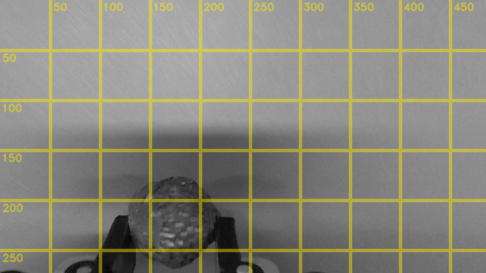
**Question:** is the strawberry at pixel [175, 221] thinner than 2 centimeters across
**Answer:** no

